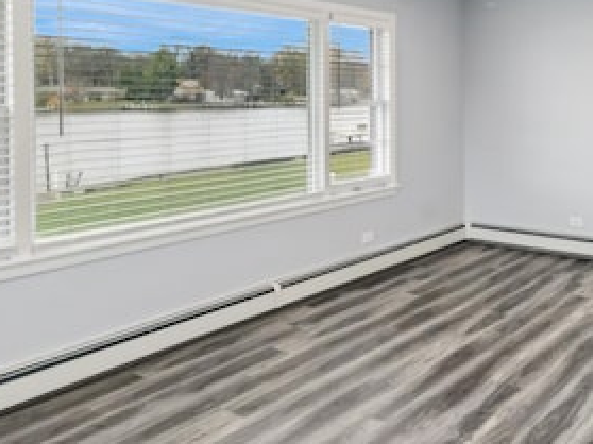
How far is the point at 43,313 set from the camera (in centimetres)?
362

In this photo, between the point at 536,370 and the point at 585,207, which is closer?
the point at 536,370

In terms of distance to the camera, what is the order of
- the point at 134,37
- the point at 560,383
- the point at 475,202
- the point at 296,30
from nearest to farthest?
the point at 560,383, the point at 134,37, the point at 296,30, the point at 475,202

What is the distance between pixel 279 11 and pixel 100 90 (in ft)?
4.38

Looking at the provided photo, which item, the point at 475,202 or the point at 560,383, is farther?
the point at 475,202

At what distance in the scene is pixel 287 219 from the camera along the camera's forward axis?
4.69 m

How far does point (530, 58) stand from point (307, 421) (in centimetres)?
394

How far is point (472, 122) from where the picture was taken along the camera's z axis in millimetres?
6051

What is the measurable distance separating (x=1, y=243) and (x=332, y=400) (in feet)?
5.66

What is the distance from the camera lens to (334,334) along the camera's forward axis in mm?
4153

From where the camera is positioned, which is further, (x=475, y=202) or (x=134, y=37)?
(x=475, y=202)

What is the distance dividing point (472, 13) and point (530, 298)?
9.48ft

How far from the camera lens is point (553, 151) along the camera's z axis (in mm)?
5524

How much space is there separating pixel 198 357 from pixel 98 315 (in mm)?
577

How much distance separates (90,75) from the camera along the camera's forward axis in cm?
367

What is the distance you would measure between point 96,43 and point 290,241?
1.82 meters

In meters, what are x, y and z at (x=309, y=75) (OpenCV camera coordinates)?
(0.10, -1.08, 4.77)

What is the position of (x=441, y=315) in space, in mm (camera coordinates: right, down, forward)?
(978, 625, 4346)

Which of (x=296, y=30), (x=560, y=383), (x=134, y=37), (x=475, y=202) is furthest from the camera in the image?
(x=475, y=202)

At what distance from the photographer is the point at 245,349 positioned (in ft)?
13.3

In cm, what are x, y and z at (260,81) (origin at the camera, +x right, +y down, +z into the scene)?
(-23, -96, 446)

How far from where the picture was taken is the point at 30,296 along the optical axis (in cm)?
357

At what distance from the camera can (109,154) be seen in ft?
12.5
